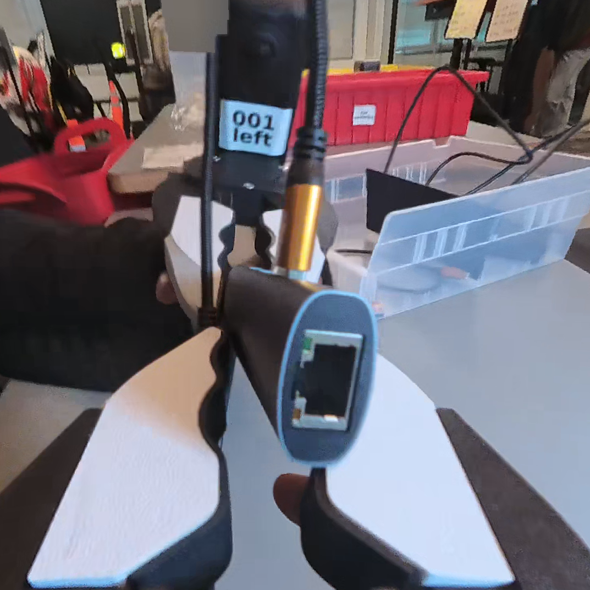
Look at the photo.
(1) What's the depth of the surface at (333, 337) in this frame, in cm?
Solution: 7
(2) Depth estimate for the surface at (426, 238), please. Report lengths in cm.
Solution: 39
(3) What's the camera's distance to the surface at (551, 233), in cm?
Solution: 48
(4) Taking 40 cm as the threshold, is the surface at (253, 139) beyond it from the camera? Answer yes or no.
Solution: No.
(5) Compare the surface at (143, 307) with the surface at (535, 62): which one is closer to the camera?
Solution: surface at (143, 307)
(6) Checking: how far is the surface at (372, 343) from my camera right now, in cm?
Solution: 8
